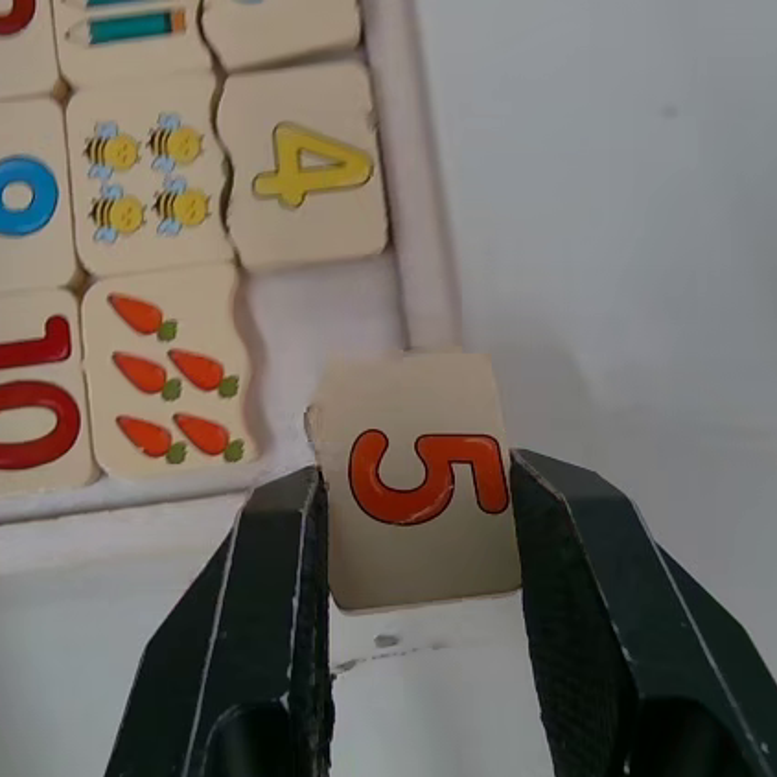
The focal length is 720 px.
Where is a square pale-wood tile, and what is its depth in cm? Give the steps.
Position in the image: (417, 481)
Endpoints: (397, 354), (429, 602)
Size in the image = √((429 − 397)² + (602 − 354)²) = 250 px
Physical size ≈ 3.5 cm
Distance from the camera = focal length × physical size ÷ size in the image = 720 × 3.5 ÷ 250 = 10.1 cm
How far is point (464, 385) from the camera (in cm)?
10.2
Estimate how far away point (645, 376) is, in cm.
12.7
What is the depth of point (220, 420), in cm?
12.5
